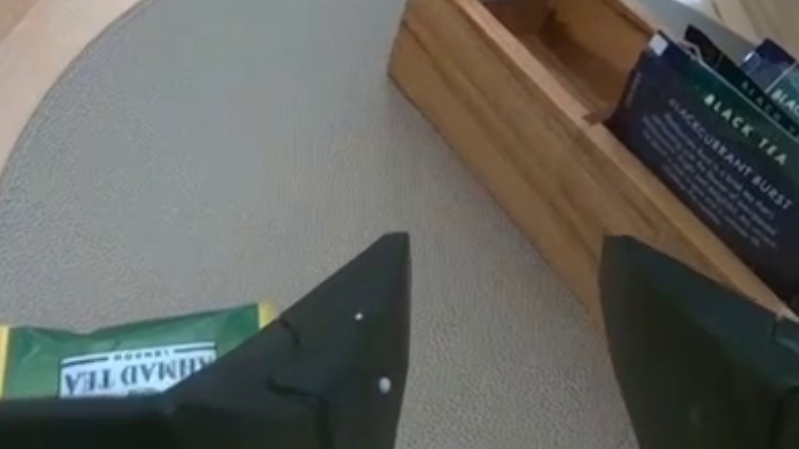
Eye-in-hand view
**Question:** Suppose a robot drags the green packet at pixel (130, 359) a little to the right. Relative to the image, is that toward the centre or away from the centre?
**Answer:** toward the centre

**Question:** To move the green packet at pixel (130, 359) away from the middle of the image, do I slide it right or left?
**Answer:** left

